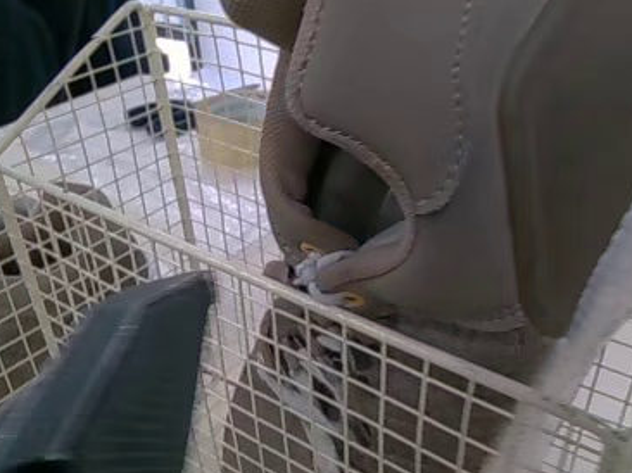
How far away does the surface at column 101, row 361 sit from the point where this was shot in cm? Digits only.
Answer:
7.1
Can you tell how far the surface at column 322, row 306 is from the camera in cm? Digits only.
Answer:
16.8
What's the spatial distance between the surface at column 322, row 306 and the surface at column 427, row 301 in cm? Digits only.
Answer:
3.3
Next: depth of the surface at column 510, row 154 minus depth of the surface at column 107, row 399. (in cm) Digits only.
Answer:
5.1
